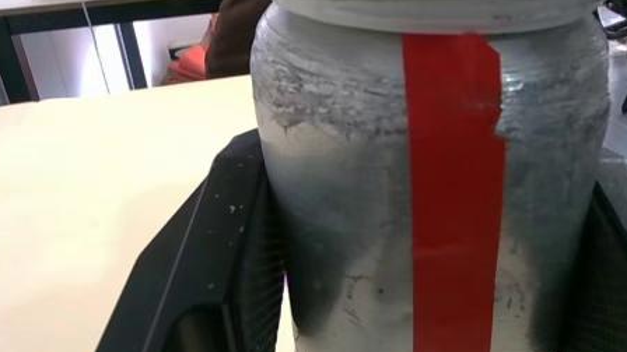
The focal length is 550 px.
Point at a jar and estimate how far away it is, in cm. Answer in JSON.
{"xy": [438, 229], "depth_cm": 6.3}
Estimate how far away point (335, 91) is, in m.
0.060
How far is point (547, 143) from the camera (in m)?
0.060
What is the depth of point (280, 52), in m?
0.065
